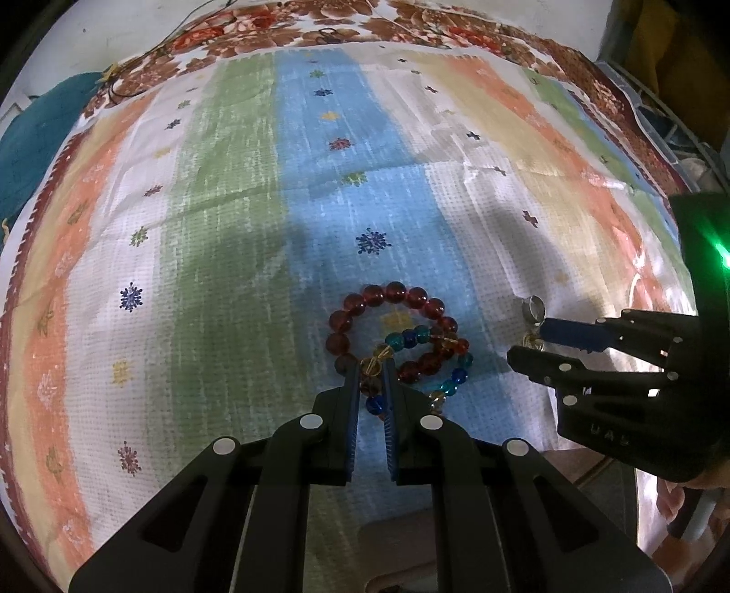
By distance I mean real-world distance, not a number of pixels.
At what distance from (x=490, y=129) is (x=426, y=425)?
32.4 cm

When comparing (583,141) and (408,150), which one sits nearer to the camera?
(408,150)

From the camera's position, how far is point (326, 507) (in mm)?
119

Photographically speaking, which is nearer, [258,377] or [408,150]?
[258,377]

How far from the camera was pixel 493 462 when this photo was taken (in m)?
0.07

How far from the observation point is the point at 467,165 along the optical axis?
223 mm

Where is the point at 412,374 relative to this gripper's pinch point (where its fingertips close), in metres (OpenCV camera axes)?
(0.024, 0.006, 0.022)

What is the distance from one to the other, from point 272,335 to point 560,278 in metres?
0.22

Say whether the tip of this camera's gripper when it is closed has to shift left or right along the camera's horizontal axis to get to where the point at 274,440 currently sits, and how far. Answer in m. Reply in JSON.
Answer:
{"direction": "left", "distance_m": 0.026}

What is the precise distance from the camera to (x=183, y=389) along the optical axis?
0.13m

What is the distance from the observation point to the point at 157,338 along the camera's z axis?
14.4 centimetres

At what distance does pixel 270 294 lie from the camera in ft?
0.55

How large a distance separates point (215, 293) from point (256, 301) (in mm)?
31

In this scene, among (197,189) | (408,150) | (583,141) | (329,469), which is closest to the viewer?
(329,469)

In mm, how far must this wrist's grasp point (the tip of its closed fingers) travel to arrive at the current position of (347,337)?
37

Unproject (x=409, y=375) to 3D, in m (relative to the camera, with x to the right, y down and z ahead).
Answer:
(0.022, 0.041, 0.152)

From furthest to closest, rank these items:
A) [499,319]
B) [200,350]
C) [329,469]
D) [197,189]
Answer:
[197,189] > [499,319] > [200,350] > [329,469]

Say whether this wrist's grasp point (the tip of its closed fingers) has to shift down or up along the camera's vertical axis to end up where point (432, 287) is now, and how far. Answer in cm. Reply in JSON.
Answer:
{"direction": "up", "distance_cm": 4.4}

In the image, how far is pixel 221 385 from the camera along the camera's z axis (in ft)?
0.46

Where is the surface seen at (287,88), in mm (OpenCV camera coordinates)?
(-103, -267, 266)

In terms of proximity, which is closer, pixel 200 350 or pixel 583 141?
pixel 200 350

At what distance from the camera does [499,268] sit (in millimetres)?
185

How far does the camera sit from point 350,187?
0.20 meters

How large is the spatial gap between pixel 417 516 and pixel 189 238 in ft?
0.79

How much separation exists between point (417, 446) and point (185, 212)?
0.23 m

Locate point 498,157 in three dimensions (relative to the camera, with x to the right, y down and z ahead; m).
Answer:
(0.131, -0.146, 0.236)

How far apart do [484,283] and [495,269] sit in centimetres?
1.6
